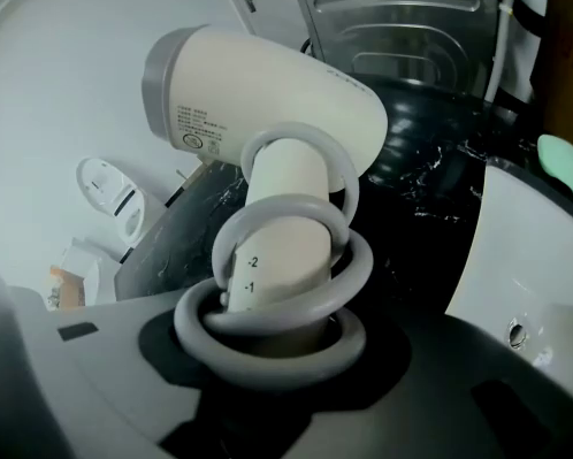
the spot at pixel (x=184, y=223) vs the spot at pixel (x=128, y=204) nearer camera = the spot at pixel (x=184, y=223)
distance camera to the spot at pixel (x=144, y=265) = 0.183 m
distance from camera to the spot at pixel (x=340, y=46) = 0.332 m
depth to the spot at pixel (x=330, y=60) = 0.392 m
